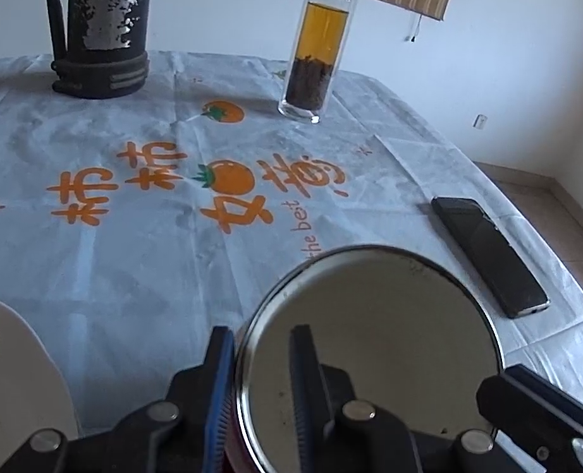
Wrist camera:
How far from the camera would you say the black phone located at (489, 257) is? A rough figure will do.
35 cm
How much distance separates the camera from the point at (511, 229)? A rough figure will do.
42 cm
Report the depth value at the printed tablecloth located at (85, 200). A rough figure will do.
28 cm
